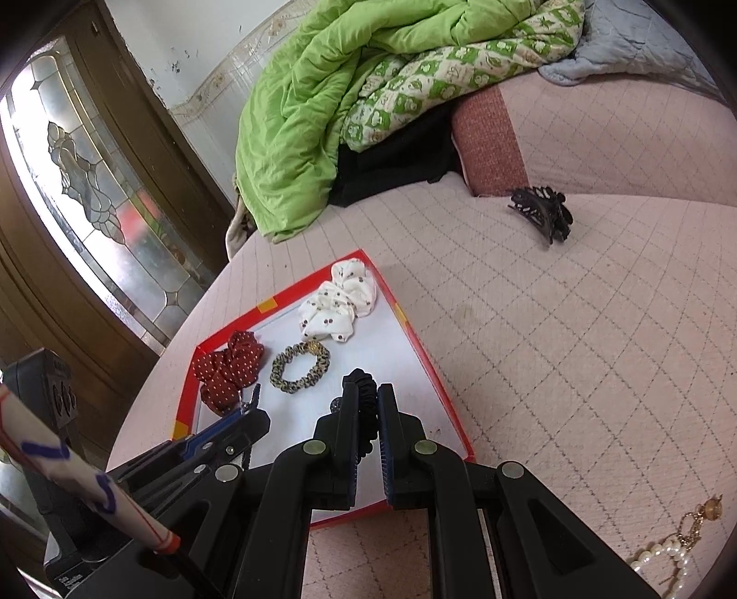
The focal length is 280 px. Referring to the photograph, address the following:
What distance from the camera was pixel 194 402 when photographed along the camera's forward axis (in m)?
0.289

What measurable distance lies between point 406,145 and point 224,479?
19.81 inches

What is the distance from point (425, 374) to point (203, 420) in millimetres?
248

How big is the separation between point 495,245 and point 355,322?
0.174 meters

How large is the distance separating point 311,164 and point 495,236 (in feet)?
1.155

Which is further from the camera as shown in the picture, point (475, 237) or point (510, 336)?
point (475, 237)

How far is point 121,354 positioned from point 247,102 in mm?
788

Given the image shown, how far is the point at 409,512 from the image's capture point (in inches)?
5.66

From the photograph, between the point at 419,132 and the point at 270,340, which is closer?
the point at 270,340

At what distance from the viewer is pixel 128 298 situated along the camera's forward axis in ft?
2.146

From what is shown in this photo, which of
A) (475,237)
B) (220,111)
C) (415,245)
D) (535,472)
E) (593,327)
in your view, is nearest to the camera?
(535,472)

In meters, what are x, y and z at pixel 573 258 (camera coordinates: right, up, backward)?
(0.205, 0.059, -0.217)

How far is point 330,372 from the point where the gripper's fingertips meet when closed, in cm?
11.8

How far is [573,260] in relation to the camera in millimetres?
215

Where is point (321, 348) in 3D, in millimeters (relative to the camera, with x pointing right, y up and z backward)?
(-38, -27, -255)

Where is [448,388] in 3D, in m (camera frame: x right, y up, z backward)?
(0.062, -0.051, -0.196)

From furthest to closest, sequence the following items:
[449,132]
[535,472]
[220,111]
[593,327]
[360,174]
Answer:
[220,111] > [360,174] > [449,132] > [593,327] > [535,472]

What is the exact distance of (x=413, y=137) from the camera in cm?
40.0

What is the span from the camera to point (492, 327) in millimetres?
213

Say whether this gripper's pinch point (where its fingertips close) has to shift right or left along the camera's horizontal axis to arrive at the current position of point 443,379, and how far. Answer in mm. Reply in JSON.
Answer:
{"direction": "right", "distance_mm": 59}

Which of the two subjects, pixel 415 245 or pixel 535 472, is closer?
pixel 535 472

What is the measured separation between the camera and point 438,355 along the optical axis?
0.219 meters

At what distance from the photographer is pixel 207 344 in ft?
1.135

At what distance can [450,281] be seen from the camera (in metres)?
0.271

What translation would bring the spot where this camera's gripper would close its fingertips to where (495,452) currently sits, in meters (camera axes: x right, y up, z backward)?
(0.081, -0.047, -0.019)

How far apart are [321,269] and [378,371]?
0.511 ft

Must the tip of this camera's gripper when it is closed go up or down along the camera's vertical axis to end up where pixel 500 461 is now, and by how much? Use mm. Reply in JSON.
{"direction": "down", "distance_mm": 51}
